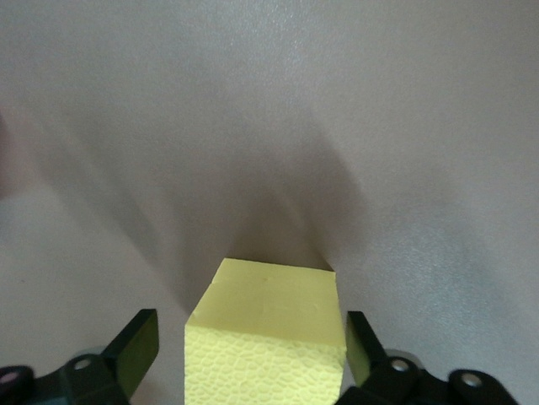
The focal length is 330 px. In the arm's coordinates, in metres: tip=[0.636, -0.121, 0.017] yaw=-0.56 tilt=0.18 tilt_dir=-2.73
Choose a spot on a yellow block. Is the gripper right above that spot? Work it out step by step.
Yellow block: pixel (267, 337)
Spot straight below the gripper: (251, 329)
Error right in the picture ≈ 0.013 m
Error up in the picture ≈ 0.025 m, ignoring height (the point only appears below the landing spot because of the viewpoint)
Picture right, in the arm's axes = (cos(yaw), sin(yaw)) = (cos(-0.56), sin(-0.56)) = (0.847, -0.531)
Picture up, in the arm's axes = (-sin(yaw), cos(yaw)) = (0.531, 0.847)
Move = error right × picture right + error up × picture up = 0.013 × (0.847, -0.531) + 0.025 × (0.531, 0.847) = (0.024, 0.014) m
New position = tip + move = (0.636, -0.121) + (0.024, 0.014) = (0.660, -0.107) m
Distance to move = √(0.024² + 0.014²) = 0.028 m
Lined up (within 0.02 m)? 0.028 ≥ 0.02, so no
